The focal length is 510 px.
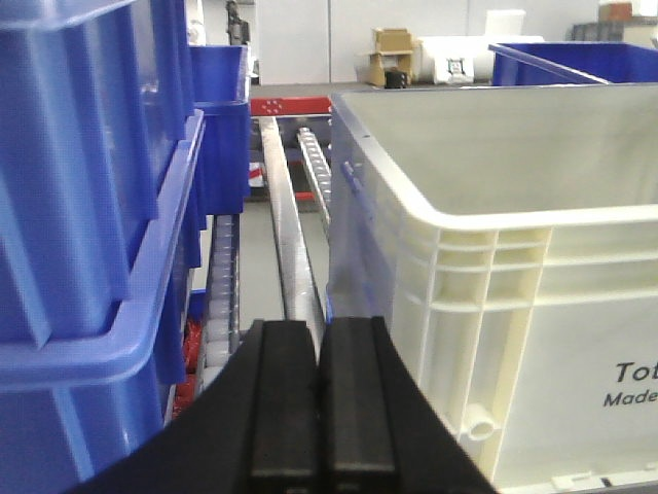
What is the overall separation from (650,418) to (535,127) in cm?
29.4

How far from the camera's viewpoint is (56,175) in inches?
8.25

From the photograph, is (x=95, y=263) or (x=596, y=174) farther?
(x=596, y=174)

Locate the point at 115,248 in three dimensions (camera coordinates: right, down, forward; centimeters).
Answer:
(-10.2, 1.2, 25.8)

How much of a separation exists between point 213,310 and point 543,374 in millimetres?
362

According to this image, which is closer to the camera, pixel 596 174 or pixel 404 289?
pixel 404 289

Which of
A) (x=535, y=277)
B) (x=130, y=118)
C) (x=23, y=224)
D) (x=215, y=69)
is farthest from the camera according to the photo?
(x=215, y=69)

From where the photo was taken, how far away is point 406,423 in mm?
80

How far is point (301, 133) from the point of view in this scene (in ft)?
3.810

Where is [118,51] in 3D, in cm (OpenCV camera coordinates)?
(-11.9, -10.4, 30.5)

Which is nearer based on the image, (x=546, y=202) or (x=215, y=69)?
(x=546, y=202)

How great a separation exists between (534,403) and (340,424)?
0.270 metres

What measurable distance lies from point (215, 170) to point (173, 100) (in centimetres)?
22.6

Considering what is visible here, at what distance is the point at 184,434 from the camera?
7.5 cm

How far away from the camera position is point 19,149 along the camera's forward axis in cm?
20.2

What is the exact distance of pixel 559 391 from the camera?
0.998 ft

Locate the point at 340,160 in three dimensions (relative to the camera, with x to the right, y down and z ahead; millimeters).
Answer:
(21, -58, 447)

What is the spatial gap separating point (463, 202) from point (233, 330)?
0.284 m

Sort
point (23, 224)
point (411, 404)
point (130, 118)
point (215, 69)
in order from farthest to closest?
point (215, 69)
point (130, 118)
point (23, 224)
point (411, 404)

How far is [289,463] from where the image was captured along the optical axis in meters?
0.074

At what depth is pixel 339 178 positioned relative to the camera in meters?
0.468

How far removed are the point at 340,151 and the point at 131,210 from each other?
0.189 meters

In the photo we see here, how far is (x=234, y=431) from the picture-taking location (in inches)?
3.01
